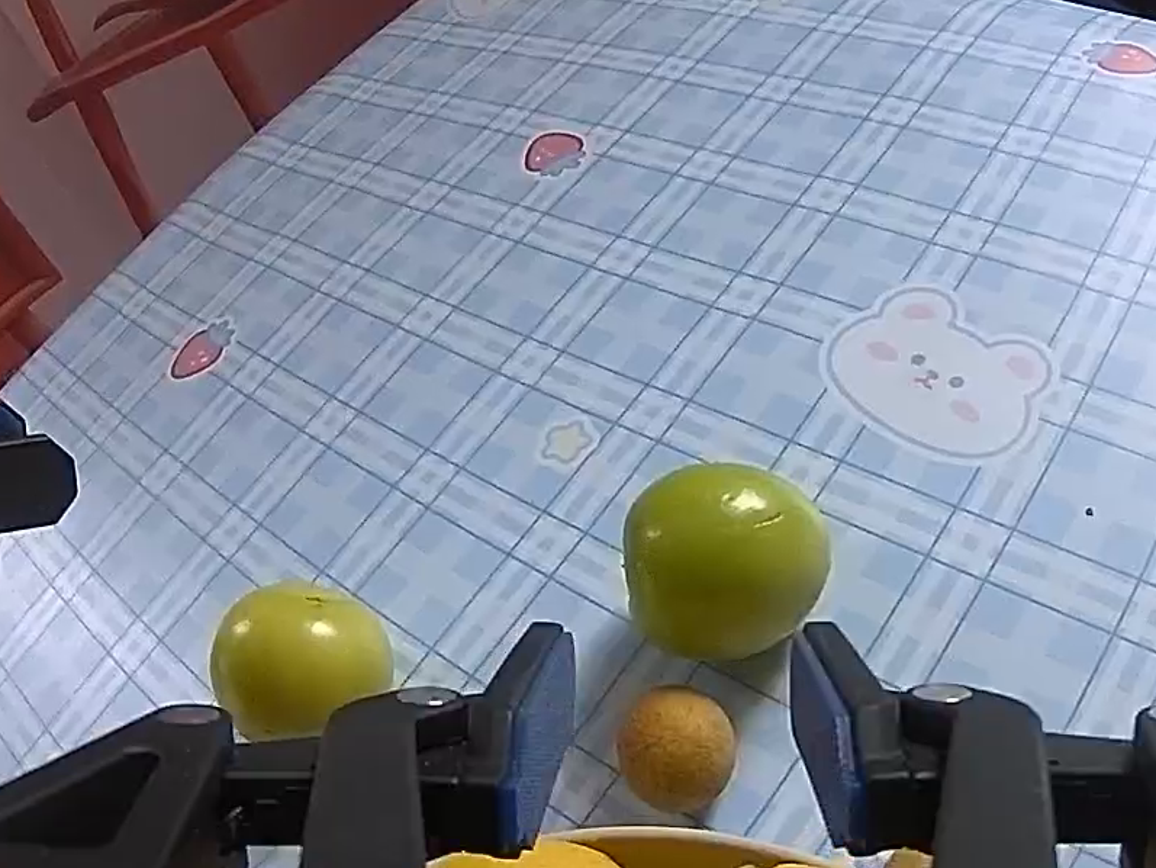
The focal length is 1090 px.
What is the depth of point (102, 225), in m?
0.88
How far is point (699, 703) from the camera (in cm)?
23.3
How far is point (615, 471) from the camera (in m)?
0.31
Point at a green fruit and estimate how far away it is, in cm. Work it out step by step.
Location: (723, 559)
Edges: (624, 563), (831, 563)
Span in the image = 831 − 624 = 207 px
Real span ≈ 4.8 cm
Depth = focal length × real span / span in the image = 1090 × 4.8 / 207 = 25.3 cm
